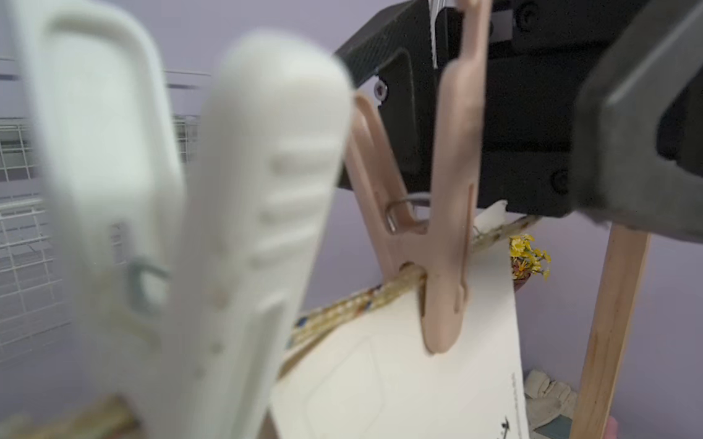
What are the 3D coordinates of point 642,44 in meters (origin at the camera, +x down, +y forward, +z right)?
(-0.024, 0.059, 0.042)

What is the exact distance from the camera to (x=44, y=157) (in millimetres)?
46

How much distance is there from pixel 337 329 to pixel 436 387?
0.040 meters

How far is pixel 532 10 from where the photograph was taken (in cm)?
12.5

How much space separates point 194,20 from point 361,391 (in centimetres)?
44.5

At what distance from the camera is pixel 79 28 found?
48 mm

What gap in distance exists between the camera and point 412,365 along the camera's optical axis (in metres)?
0.089

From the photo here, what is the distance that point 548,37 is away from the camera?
12.3cm

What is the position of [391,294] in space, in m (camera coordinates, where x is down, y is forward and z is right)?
(0.014, 0.081, 0.008)

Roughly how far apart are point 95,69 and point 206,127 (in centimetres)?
1.9

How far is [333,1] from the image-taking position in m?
0.571

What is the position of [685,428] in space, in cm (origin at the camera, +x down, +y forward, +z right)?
(31.0, 58.2, 53.1)

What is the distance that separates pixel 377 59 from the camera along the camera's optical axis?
0.132 m

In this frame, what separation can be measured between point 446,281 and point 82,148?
0.069 metres

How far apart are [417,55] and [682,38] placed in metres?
0.093

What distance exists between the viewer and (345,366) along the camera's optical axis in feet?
0.240

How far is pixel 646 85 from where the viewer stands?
0.057 meters
